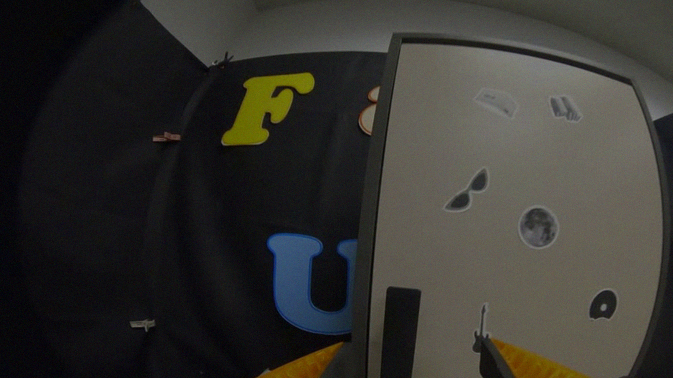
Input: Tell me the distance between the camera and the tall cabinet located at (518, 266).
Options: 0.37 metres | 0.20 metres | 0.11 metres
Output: 0.20 metres
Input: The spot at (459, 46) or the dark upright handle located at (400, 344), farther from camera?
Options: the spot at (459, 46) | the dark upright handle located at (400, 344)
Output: the spot at (459, 46)
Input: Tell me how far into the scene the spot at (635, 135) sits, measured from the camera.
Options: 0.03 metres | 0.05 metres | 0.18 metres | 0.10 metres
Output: 0.18 metres
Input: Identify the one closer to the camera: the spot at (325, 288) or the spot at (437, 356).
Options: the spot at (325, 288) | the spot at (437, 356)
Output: the spot at (437, 356)
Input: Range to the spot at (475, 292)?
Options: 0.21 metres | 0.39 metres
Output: 0.21 metres
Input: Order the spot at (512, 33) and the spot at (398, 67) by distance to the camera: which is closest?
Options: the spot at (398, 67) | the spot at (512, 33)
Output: the spot at (398, 67)
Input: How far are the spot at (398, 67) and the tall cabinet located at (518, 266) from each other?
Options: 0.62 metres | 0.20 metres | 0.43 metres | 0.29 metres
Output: 0.29 metres
